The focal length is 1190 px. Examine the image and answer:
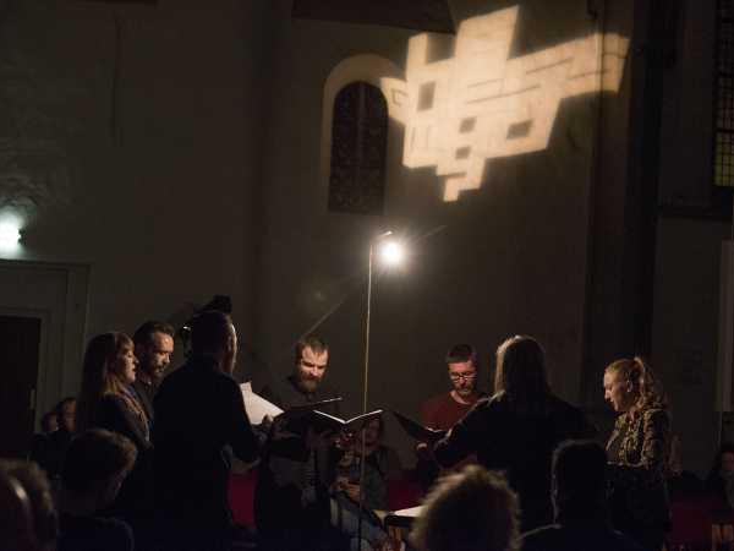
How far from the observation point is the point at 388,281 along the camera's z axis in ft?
41.3

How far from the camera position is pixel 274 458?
590 centimetres

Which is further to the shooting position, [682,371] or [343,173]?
[682,371]

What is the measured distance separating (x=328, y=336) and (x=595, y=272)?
2.91 metres

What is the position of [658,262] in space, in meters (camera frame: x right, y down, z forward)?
(4.01, -0.18, 16.44)

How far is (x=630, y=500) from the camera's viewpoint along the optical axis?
18.3 feet

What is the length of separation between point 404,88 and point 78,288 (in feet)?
13.3

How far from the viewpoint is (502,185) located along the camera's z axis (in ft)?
41.8

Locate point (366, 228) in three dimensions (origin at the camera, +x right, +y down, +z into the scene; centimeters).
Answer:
(-1, -50, 1269)

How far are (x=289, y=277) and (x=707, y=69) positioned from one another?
7.70 m

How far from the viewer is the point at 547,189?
500 inches

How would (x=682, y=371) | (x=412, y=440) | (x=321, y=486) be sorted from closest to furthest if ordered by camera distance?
1. (x=321, y=486)
2. (x=412, y=440)
3. (x=682, y=371)

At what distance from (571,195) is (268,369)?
3688 mm

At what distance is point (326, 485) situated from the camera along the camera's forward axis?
6119 mm

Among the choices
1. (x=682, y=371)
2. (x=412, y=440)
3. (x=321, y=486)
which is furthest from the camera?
(x=682, y=371)

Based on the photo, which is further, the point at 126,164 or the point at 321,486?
the point at 126,164

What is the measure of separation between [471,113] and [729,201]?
5.59m

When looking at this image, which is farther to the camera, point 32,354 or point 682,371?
point 682,371

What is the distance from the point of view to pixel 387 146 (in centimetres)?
1296

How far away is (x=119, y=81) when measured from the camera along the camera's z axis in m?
12.6

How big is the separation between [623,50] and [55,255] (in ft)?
20.8

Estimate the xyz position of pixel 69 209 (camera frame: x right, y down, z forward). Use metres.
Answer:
(-3.11, -0.68, 12.41)

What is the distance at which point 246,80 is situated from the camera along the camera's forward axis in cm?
1289
